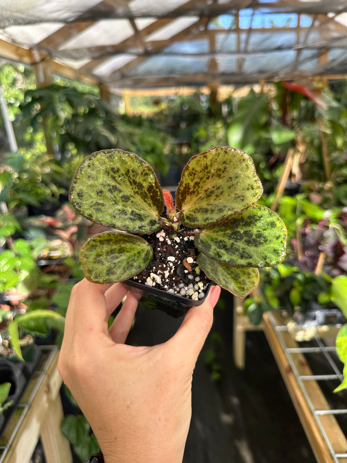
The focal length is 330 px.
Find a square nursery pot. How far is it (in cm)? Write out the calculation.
Position in the image: (163, 299)
Opposite edges: (123, 283), (200, 304)
Apparent span = sqrt((200 - 123)**2 + (304 - 283)**2) = 80 px
True span ~ 6.0 cm
Distance from the camera = focal length * true span / apparent span = 330 * 6.0 / 80 = 24.8 cm
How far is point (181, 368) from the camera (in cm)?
22.9
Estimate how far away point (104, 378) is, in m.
0.222
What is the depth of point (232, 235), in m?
0.224
